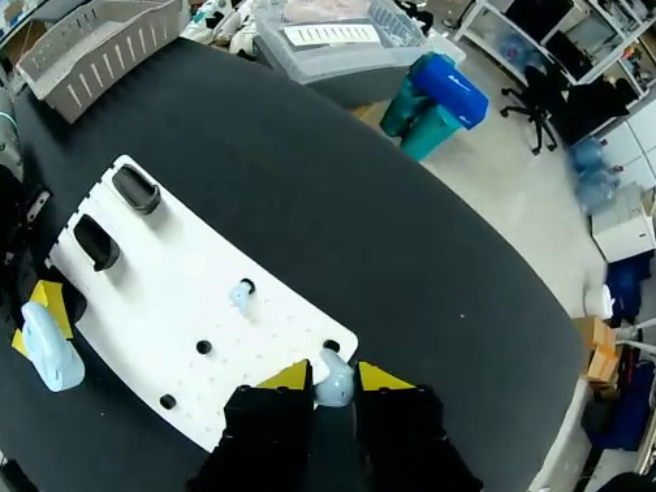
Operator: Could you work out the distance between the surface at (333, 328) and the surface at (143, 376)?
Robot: 169 millimetres
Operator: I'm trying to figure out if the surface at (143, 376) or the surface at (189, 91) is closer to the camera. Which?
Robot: The surface at (143, 376)
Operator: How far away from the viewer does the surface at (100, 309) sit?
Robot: 176 millimetres
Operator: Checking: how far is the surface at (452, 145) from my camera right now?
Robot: 1375 millimetres
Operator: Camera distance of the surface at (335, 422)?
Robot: 199 millimetres
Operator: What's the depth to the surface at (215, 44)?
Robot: 602 millimetres
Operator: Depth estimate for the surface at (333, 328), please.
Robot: 214 millimetres
